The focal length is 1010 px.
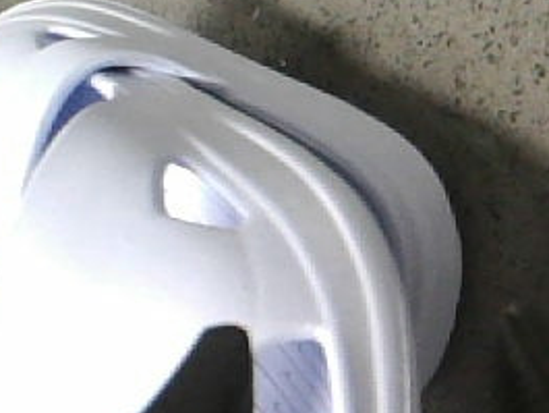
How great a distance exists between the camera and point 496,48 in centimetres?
26.5

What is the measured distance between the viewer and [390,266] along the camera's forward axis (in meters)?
0.20

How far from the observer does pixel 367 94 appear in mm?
316

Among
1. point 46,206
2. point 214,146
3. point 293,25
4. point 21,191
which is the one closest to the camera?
point 214,146

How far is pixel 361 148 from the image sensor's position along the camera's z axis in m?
0.24

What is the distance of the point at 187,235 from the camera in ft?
0.75

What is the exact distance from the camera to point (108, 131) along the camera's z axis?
0.25 m

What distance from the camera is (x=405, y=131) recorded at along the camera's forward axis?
0.29 meters

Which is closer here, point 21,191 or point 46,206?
point 46,206

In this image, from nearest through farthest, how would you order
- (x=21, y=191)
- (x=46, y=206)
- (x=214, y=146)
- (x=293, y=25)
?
(x=214, y=146), (x=46, y=206), (x=21, y=191), (x=293, y=25)

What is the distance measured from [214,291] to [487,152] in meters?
0.09

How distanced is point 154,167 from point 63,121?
0.06m

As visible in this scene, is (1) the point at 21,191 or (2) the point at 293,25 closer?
(1) the point at 21,191

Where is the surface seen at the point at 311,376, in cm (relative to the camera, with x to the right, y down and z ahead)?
(0.7, 3.3, 20.1)

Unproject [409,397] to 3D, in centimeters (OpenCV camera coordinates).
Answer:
(2.5, 3.6, 19.2)

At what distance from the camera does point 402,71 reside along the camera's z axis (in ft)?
0.99

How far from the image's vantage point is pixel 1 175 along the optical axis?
0.969 ft

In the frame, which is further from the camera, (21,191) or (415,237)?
(21,191)

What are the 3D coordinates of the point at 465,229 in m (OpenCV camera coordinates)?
(0.050, 0.006, 0.266)

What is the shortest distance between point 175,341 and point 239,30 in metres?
0.20

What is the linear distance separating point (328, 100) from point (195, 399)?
0.563 feet

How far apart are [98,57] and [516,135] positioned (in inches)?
4.41
